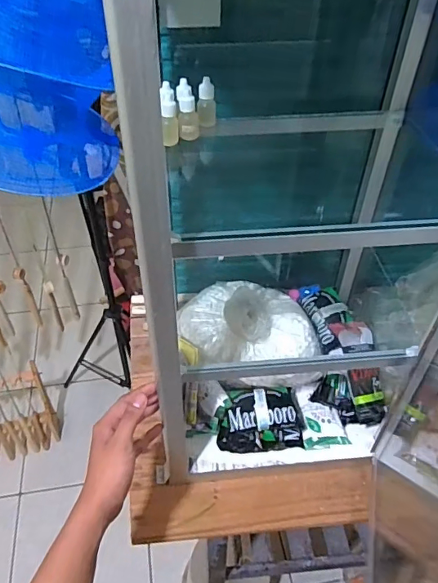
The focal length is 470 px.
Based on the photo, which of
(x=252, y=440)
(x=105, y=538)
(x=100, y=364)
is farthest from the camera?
(x=100, y=364)

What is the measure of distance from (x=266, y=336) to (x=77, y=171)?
0.372m

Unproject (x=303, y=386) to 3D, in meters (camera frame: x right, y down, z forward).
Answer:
(0.138, 0.156, 0.774)

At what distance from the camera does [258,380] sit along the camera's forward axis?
73.2 cm

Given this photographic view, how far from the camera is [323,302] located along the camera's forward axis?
2.607ft

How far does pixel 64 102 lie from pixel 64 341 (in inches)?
53.98

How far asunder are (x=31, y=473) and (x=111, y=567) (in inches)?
16.66

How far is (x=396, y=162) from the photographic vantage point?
671 mm

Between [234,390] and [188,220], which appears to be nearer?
[234,390]

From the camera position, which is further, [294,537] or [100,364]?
[100,364]

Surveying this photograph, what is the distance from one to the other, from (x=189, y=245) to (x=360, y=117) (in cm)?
35.4

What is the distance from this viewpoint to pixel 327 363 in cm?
59.1

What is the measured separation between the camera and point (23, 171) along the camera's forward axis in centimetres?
58.5

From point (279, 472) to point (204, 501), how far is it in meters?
0.128

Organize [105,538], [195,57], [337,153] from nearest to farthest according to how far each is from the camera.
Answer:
[195,57] < [337,153] < [105,538]

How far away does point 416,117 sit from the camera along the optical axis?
2.048 ft

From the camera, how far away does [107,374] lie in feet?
5.770

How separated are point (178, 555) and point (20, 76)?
1.275m

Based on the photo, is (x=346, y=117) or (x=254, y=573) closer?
(x=346, y=117)

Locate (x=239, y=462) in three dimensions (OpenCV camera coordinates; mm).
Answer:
(31, 260, 718)

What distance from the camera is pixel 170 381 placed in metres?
0.530

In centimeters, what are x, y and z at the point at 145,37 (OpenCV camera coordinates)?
(-4.5, -15.4, 27.9)

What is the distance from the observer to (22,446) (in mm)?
1541
